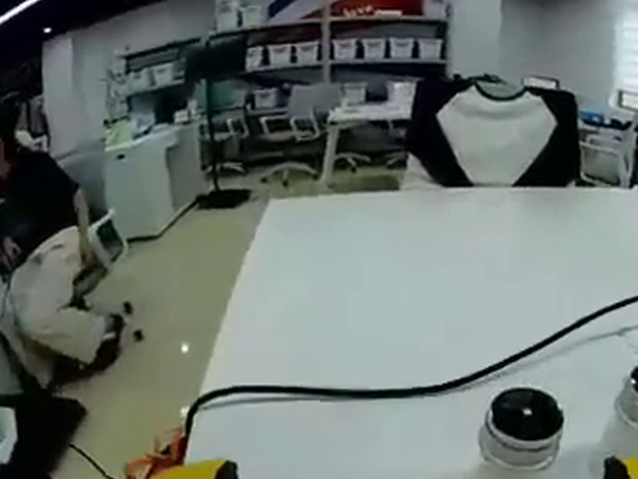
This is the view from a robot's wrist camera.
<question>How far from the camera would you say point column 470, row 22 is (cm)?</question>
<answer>409.9 centimeters</answer>
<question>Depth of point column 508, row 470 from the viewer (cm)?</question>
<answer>17.7 centimeters</answer>
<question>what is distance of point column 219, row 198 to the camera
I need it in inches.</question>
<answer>143.5 inches</answer>
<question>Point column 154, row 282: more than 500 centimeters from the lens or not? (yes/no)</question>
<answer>No</answer>
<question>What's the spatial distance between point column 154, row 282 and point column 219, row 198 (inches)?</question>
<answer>55.9 inches</answer>
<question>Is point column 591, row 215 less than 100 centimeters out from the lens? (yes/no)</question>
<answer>Yes</answer>
